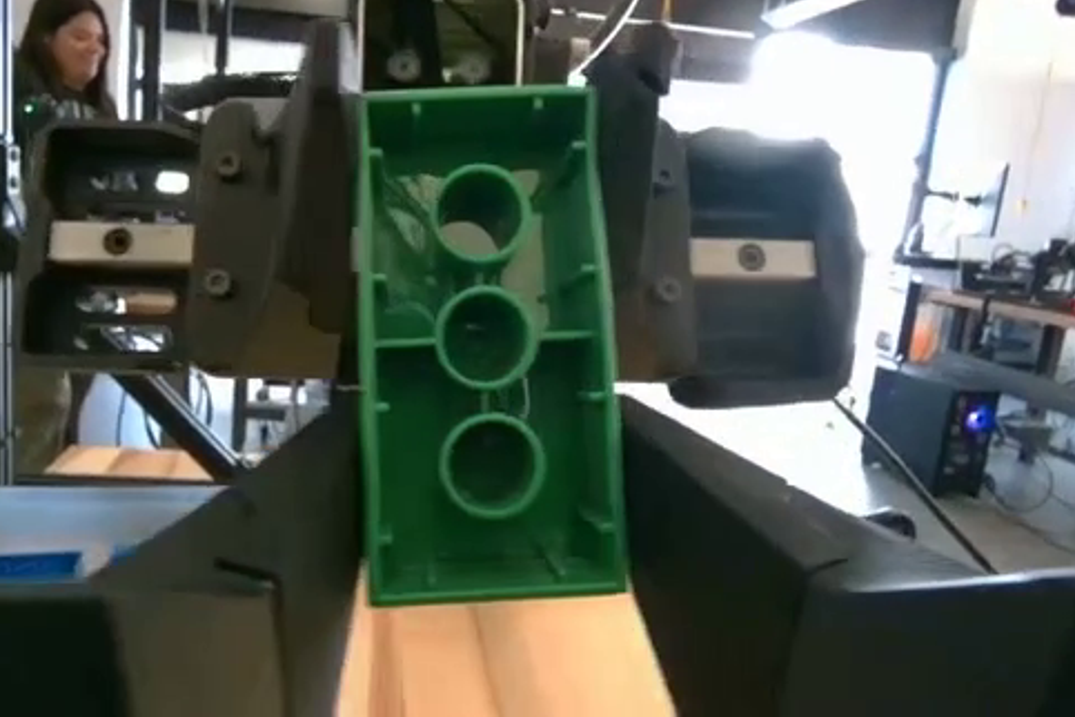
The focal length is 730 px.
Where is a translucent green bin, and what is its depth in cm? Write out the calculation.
Location: (495, 526)
Edge pixels: (470, 89), (498, 598)
Size in pixels = sqrt((498 - 470)^2 + (598 - 89)^2) = 510 px
Physical size: about 6.5 cm
Distance = focal length * physical size / size in pixels = 730 * 6.5 / 510 = 9.3 cm
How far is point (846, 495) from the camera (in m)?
3.00
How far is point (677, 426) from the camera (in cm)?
9.2
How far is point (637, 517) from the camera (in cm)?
9.0
